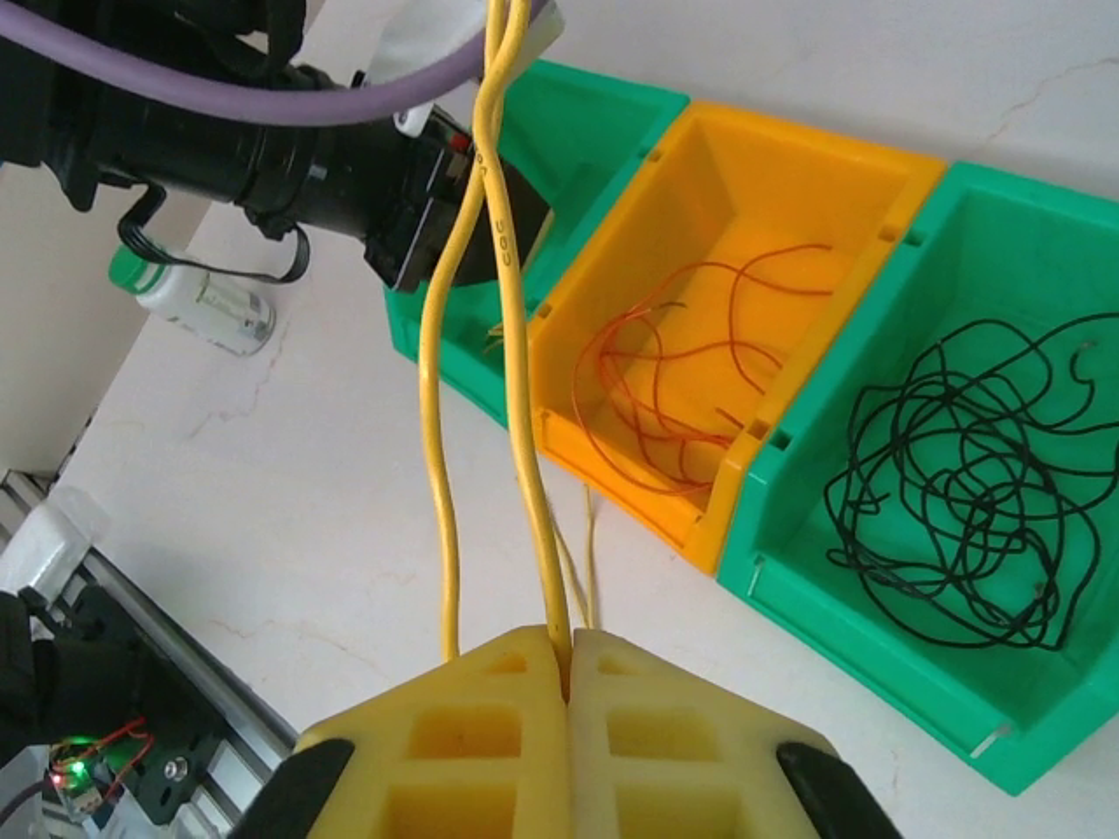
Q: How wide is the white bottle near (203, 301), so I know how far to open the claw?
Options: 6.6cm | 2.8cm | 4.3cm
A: 4.3cm
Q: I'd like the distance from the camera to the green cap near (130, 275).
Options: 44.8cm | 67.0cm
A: 44.8cm
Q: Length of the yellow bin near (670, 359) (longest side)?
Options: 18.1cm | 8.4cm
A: 18.1cm
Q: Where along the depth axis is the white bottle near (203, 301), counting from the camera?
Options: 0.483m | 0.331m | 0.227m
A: 0.483m
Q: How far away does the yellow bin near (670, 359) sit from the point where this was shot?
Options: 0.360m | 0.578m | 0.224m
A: 0.360m
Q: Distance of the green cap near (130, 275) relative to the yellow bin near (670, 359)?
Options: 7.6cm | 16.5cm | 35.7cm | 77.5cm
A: 35.7cm
